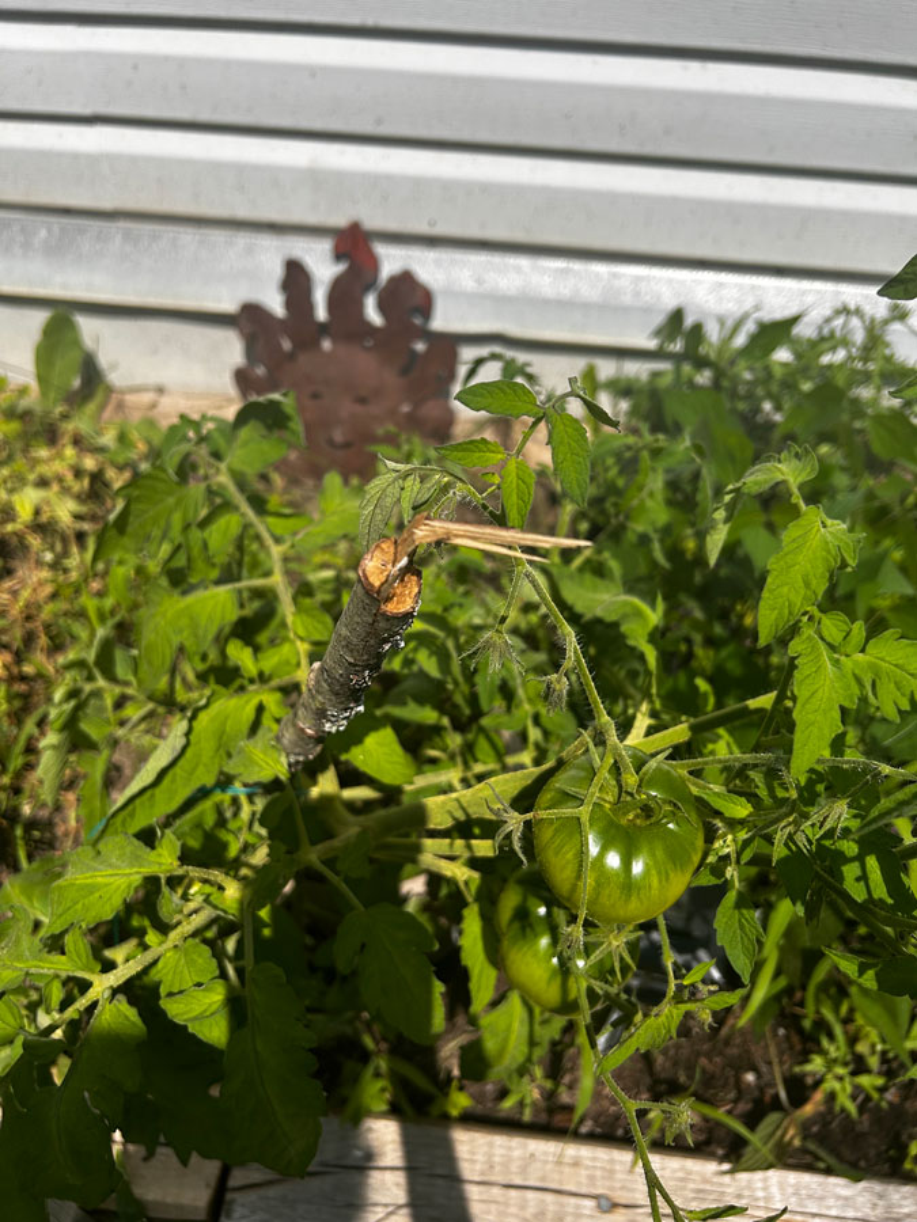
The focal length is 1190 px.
What's the camera depth reading for the leaf stem at (132,967)? (Unit: meters) Leave out the unit.

0.54

Compute the norm of the vector from the serrated green leaf at (272,1080) to the surface at (633,831). (Unit: meters) Leave out the unit.

0.20

How far does the pruned branch at (381,625) sit from the green tomato at (620,841)? (Unit: meters) Leave out the unit.

0.13

How much is the distance from the surface at (203,754) to the leaf stem at (132,967)? (Unit: meters) Leave out the unit.

0.12

distance from camera to the pruned branch at (381,625)? (Unit: meters) Leave out the unit.

0.46

